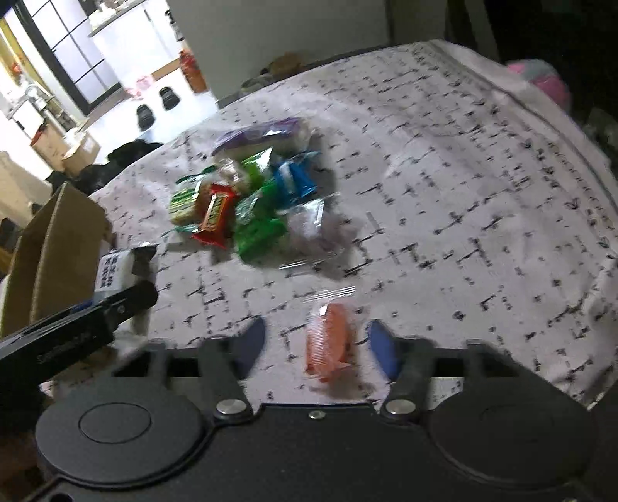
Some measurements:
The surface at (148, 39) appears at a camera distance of 1463 mm.
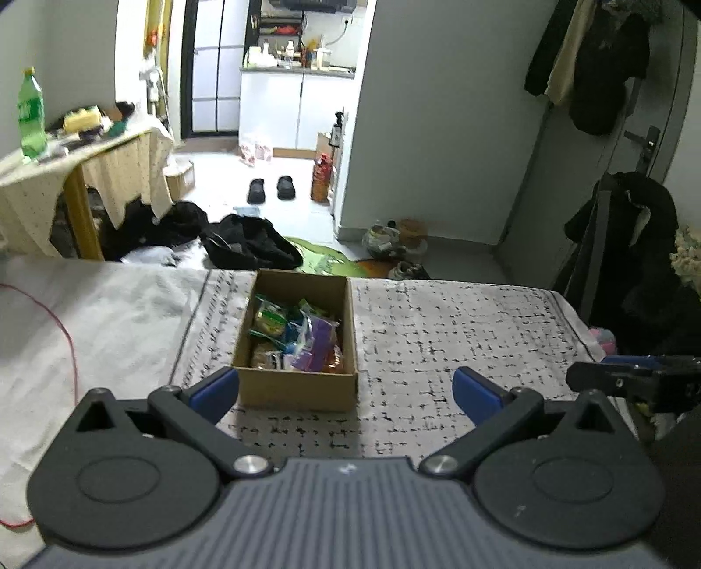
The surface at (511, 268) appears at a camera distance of 1567 mm.
